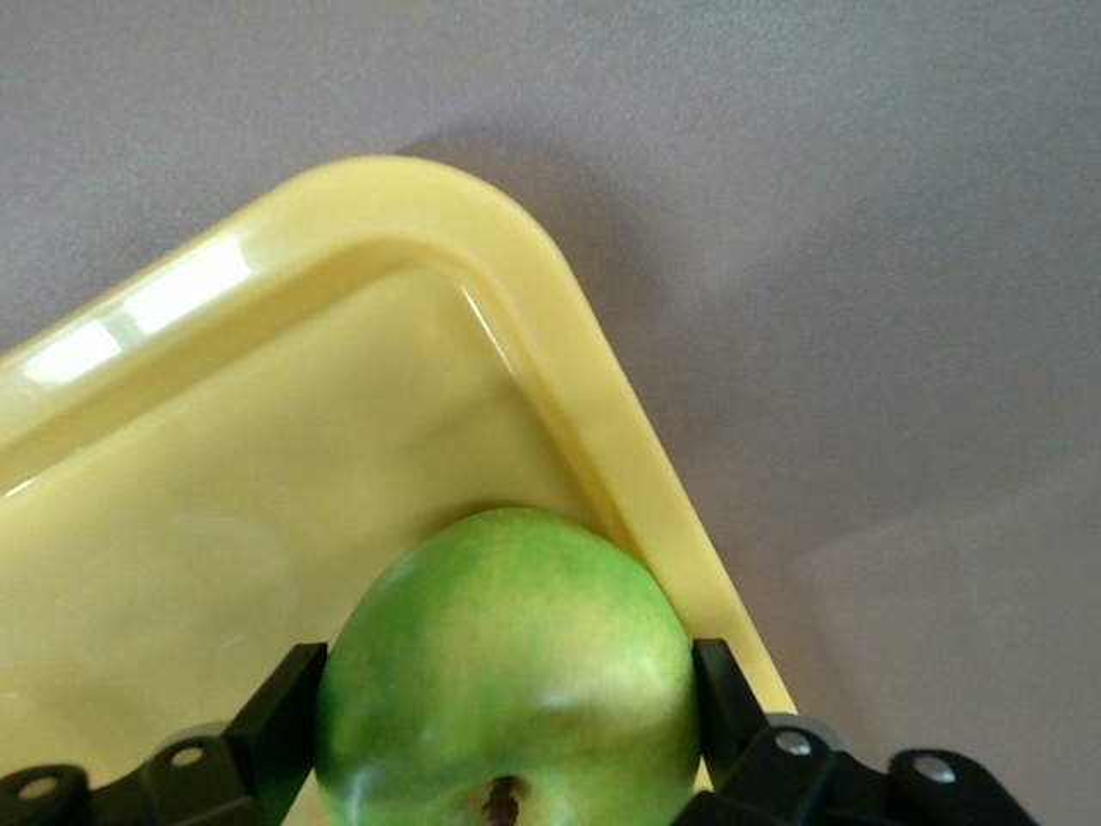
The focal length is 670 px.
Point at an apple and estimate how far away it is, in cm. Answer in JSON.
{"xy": [508, 661], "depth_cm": 11.8}
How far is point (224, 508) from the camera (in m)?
0.169
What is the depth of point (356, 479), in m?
0.166
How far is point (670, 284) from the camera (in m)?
0.153
